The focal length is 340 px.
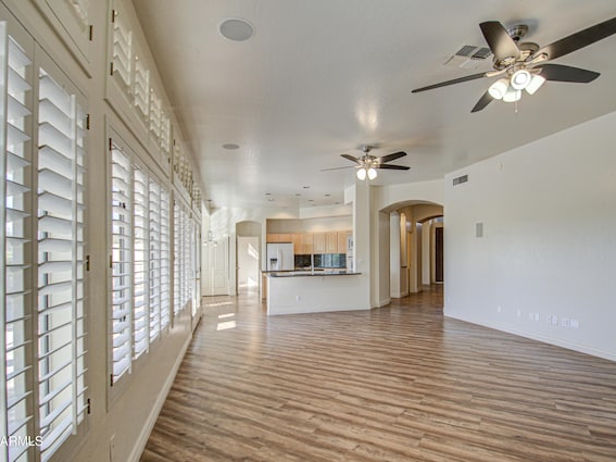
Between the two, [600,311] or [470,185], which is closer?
[600,311]

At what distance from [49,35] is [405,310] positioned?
26.9 feet

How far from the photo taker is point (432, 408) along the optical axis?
3119mm

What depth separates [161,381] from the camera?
130 inches

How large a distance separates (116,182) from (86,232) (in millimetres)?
568

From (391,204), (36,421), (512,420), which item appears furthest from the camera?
(391,204)

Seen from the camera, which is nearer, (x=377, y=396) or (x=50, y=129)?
(x=50, y=129)

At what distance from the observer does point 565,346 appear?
16.1 feet

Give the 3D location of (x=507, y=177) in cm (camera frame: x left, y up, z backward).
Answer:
(-349, 93, -593)

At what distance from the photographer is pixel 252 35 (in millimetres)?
2682

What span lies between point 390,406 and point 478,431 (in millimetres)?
751

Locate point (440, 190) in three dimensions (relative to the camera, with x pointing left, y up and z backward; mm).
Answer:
(-3070, 931, -7887)

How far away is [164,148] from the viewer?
3.39 meters

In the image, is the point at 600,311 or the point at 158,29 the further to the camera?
the point at 600,311

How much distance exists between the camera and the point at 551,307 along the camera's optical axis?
5164mm

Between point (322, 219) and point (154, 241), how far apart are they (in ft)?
31.3

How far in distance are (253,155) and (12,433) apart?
5.36 meters

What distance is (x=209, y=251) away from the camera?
11632mm

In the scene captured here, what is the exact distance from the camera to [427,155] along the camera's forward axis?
239 inches

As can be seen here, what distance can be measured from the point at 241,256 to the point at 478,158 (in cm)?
1112

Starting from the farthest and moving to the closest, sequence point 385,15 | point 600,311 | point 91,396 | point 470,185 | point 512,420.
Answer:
point 470,185 → point 600,311 → point 512,420 → point 385,15 → point 91,396

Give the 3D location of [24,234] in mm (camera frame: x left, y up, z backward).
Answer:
(848, -10, -1044)

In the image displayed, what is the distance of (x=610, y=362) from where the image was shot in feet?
14.0
